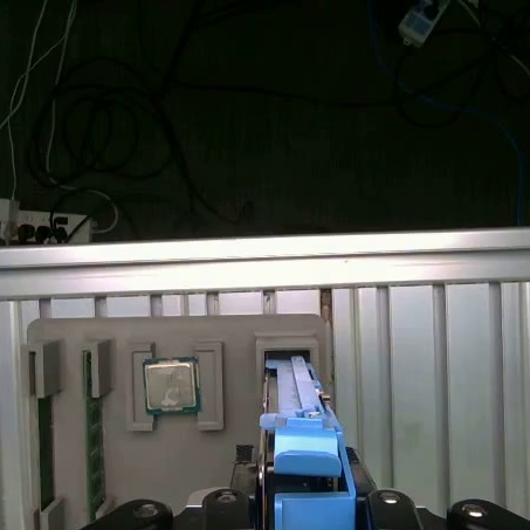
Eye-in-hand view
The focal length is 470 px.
1. I'm about to grab the processor. How wide is it? Report lengths in centimetres. Answer in JSON.
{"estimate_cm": 3.6}
2. What distance is the processor from the camera at? Report lengths in centimetres. Answer in JSON.
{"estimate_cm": 30.5}
3. Which is closest to the camera between the disk and the grey holder plate? Answer in JSON.
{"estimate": "disk"}
